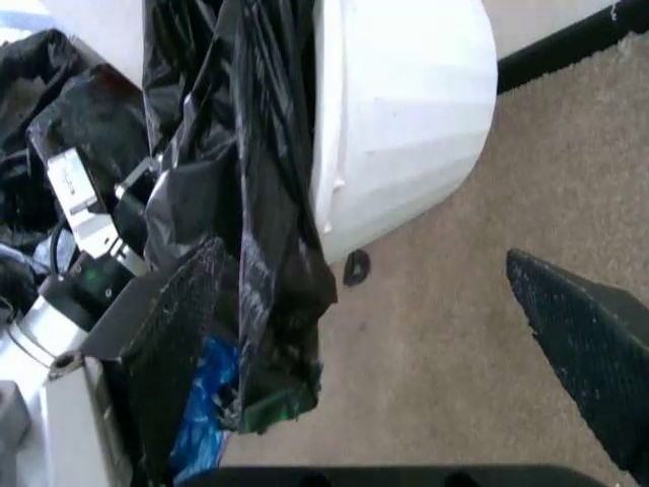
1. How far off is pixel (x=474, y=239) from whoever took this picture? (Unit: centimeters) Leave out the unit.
53.6
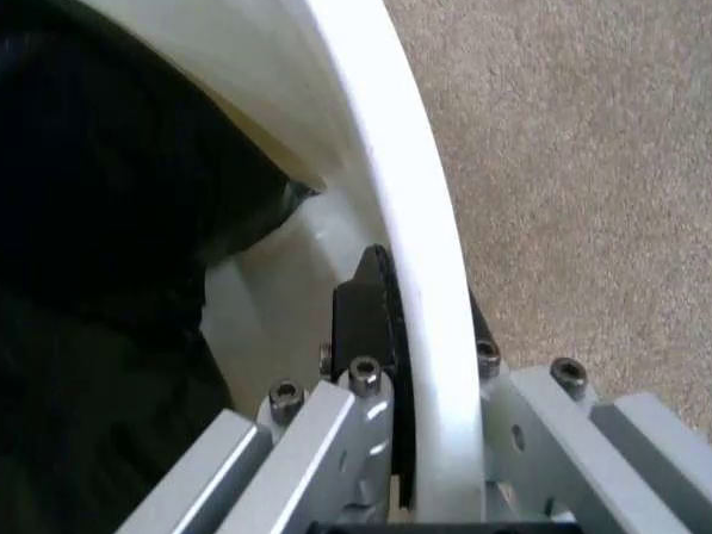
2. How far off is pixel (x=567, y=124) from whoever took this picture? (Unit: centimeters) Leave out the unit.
34.0
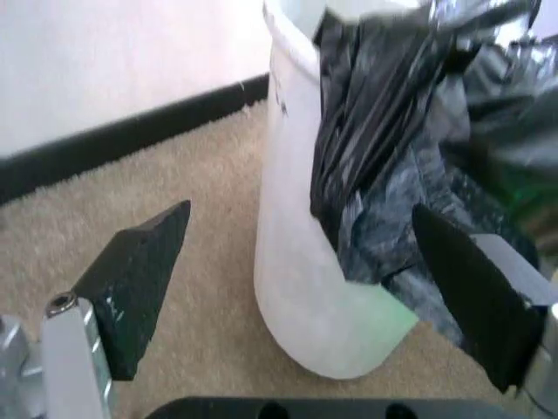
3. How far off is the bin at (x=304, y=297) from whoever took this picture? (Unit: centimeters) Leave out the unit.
27.4
